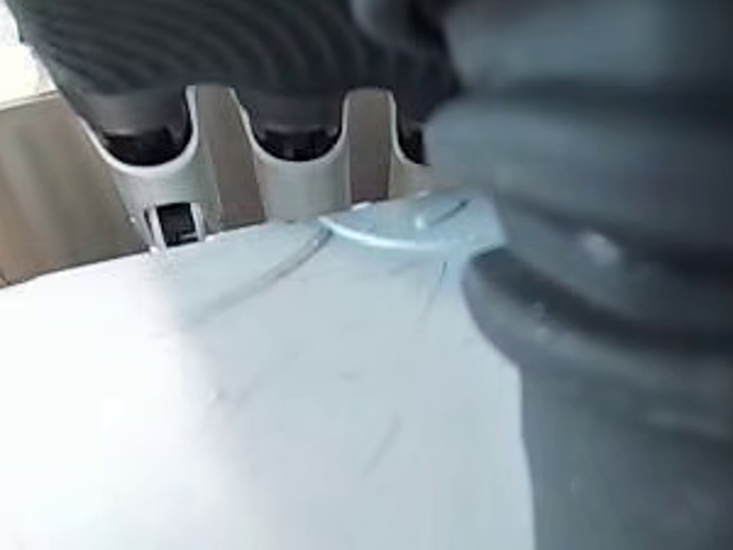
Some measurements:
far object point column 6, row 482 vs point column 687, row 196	point column 6, row 482
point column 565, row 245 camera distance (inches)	2.2
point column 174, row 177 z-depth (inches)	5.3
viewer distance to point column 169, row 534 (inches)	3.2
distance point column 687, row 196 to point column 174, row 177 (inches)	4.0
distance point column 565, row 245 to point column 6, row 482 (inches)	2.7
